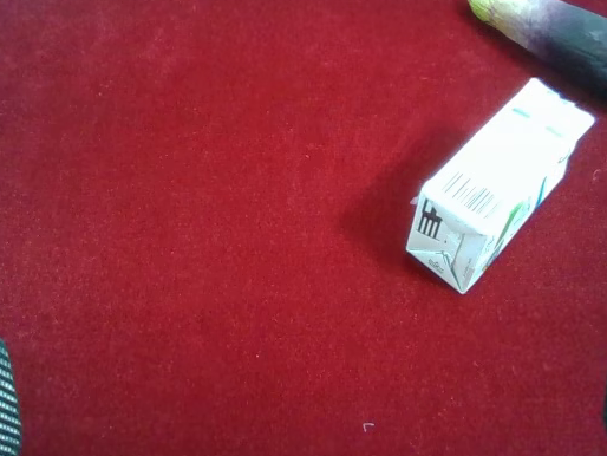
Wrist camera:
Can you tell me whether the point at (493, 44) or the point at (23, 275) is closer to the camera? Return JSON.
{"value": "point at (23, 275)"}
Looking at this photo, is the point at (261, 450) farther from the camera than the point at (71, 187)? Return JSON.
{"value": false}
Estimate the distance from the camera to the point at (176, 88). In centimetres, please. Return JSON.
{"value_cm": 47.2}
